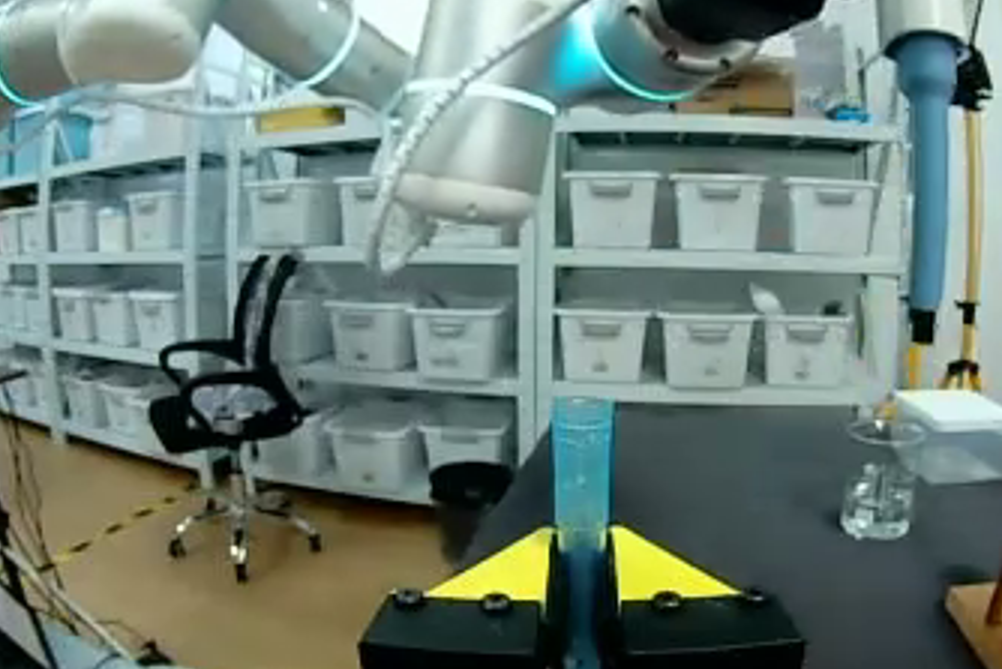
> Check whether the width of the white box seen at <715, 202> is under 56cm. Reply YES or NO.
YES
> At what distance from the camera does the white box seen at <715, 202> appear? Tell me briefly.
186.7cm from the camera.
